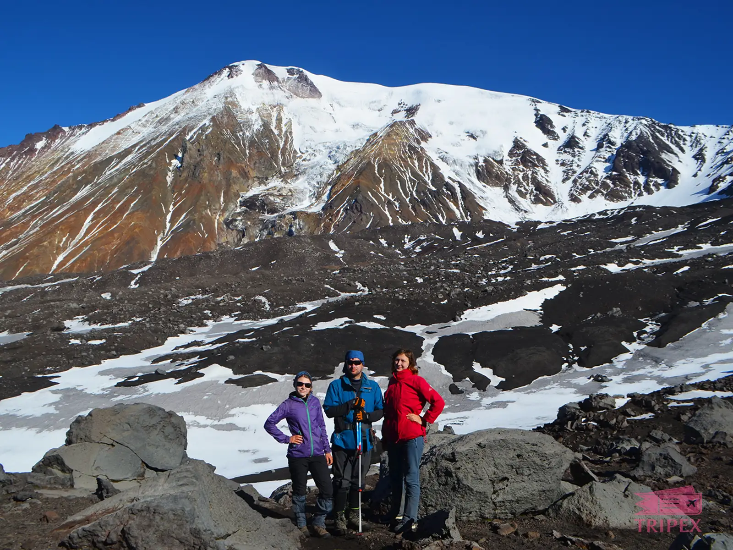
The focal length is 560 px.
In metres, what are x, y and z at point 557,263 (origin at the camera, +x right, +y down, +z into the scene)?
(20.40, -1.25, 60.25)

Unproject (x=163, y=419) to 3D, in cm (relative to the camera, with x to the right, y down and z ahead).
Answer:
(-483, 343, 1342)

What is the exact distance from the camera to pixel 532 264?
61875 mm

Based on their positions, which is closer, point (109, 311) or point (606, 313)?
point (606, 313)

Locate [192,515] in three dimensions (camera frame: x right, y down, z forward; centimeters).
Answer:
(-202, 279, 654)

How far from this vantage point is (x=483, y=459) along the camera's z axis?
849cm

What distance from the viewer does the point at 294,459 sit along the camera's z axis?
26.1 feet

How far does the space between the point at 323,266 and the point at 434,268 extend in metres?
18.7

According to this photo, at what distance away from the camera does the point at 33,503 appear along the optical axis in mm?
8961

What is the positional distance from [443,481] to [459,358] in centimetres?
2467

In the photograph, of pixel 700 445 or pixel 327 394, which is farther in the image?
pixel 700 445

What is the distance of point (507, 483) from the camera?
844cm

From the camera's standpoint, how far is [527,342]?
1331 inches

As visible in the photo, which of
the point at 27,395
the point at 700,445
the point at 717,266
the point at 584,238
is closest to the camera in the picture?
the point at 700,445

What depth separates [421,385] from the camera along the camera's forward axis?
7664mm

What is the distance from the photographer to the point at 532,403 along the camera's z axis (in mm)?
27156

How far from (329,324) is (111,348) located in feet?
49.4

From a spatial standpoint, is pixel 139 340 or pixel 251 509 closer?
pixel 251 509

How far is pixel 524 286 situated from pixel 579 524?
37.7m

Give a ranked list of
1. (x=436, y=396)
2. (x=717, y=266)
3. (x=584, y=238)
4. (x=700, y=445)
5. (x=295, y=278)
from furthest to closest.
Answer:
(x=584, y=238)
(x=295, y=278)
(x=717, y=266)
(x=700, y=445)
(x=436, y=396)

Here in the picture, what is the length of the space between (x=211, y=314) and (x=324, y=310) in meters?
11.5

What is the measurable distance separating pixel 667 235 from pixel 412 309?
49.0 m

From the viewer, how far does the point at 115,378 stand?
108 ft
